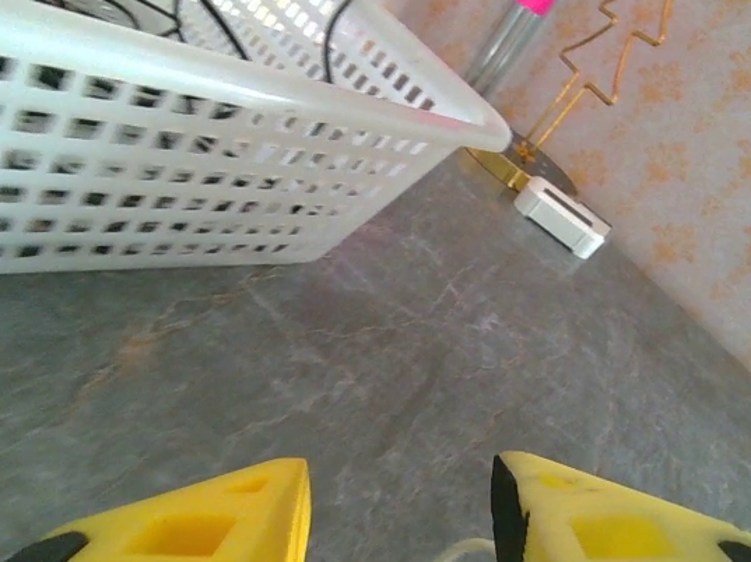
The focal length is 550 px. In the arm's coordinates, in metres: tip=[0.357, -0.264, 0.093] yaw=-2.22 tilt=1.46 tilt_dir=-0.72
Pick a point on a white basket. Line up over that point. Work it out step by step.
White basket: pixel (279, 160)
Spot straight below the gripper: below the image
Gap right in the image: about -0.040 m
Gap up in the image: about 0.105 m
Image right, in the arm's axes = (cos(yaw), sin(yaw)) = (cos(-2.22), sin(-2.22)) = (-0.605, -0.797)
Image up, in the arm's axes = (-sin(yaw), cos(yaw)) = (0.797, -0.605)
Move = gap right * image right + gap up * image up = -0.040 * (-0.605, -0.797) + 0.105 * (0.797, -0.605) = (0.108, -0.032) m
Goal = tip + move = (0.357, -0.264) + (0.108, -0.032) = (0.465, -0.296) m
Length of the move = sqrt(0.108^2 + (-0.032)^2) = 0.113 m
Lined up already (within 0.02 m)? 0.113 >= 0.02, so no
